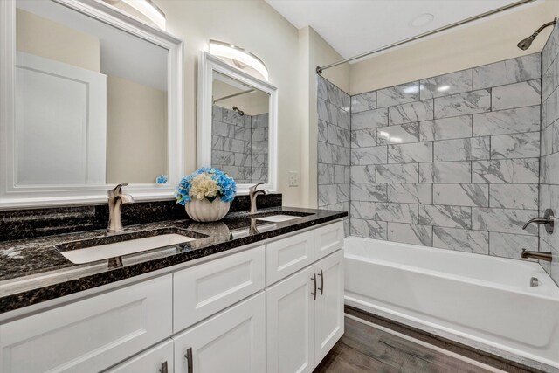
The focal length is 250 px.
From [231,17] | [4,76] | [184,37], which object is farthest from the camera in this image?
[231,17]

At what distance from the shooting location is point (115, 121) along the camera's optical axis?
1143 mm

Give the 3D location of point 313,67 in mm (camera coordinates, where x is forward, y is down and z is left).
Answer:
(2326, -1085, -307)

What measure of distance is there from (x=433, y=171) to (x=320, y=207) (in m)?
1.19

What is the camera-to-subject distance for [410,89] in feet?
8.59

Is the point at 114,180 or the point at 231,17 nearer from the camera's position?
the point at 114,180

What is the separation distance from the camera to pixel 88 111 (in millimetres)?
1057

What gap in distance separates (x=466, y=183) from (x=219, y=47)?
94.0 inches

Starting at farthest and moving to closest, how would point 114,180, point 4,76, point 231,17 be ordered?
point 231,17 → point 114,180 → point 4,76

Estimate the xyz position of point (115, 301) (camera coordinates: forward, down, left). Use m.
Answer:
(0.61, 0.28, 0.39)

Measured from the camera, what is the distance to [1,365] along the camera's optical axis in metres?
0.46

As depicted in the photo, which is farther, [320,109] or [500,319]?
[320,109]

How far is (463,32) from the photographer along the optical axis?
92.3 inches

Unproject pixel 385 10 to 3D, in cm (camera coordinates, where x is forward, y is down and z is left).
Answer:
(205, -141, -85)

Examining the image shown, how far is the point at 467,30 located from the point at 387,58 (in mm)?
703

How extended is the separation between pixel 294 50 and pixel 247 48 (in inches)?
25.1

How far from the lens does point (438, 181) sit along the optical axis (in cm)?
249

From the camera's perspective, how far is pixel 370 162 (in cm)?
289

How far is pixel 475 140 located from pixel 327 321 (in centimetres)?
208

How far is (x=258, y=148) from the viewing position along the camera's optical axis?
74.2 inches

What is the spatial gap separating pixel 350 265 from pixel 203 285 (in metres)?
1.64

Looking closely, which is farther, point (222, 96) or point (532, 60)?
point (532, 60)

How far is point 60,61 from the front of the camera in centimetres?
99
